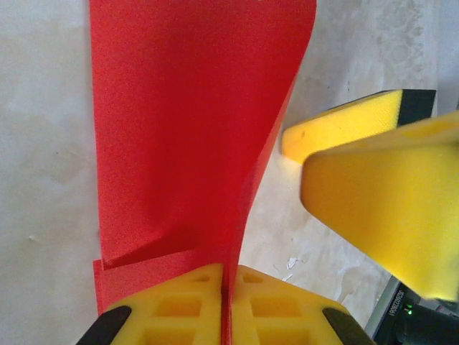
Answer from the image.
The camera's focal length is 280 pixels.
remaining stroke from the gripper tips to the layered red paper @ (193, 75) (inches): 2
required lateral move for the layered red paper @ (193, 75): left
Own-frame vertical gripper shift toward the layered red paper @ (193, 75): up
